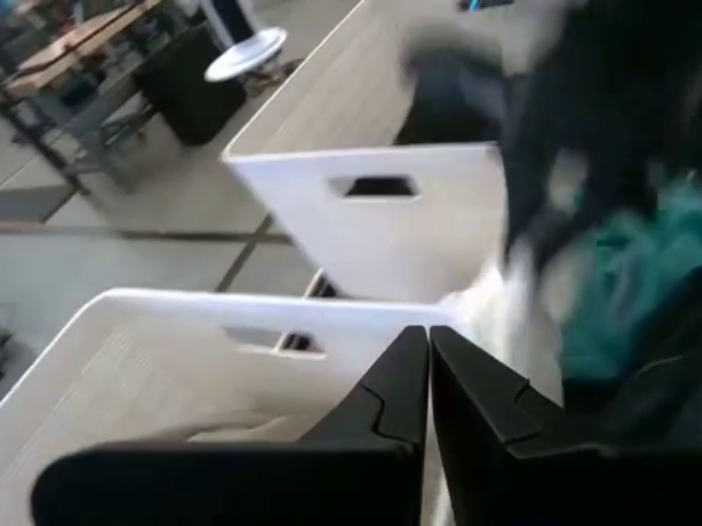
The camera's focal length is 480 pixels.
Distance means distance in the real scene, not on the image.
The spot at <370, 357> lies at a distance from the spot at <84, 263> of about 2.96 meters.
Between the spot at <95, 256> and the spot at <180, 180>, the distance is 0.66 meters.
The straight-line distance between the spot at <148, 361> and the spot at <581, 389> is 0.31 meters.
The depth at the spot at <581, 389> is 0.28 meters.
Between the spot at <148, 361> and the spot at <180, 180>, the lens is nearest to the spot at <148, 361>.
Between the spot at <95, 256> and the spot at <370, 357>, the one more in the foreground is the spot at <370, 357>.
The depth at the spot at <65, 97> is 2.80 meters.
